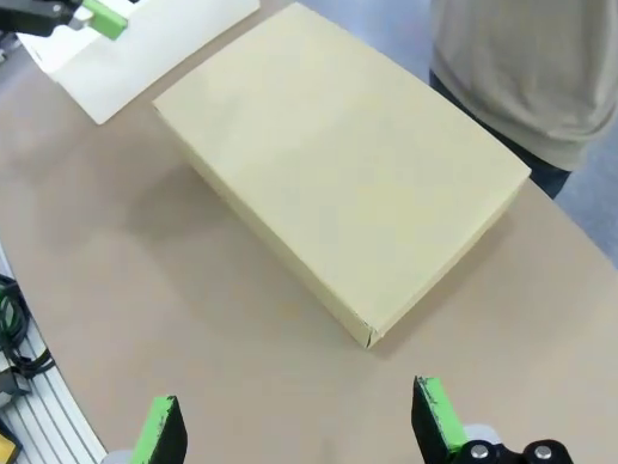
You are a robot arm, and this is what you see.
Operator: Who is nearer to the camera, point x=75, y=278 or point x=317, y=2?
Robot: point x=75, y=278
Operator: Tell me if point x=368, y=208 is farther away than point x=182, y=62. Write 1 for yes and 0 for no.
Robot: 0
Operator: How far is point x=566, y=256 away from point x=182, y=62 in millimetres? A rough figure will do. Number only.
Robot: 611
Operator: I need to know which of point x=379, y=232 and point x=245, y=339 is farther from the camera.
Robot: point x=245, y=339
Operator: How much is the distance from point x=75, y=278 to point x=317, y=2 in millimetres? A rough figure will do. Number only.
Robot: 2055
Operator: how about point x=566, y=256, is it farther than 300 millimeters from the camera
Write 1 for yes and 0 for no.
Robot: 1
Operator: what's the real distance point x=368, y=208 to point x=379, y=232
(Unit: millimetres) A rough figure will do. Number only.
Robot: 24
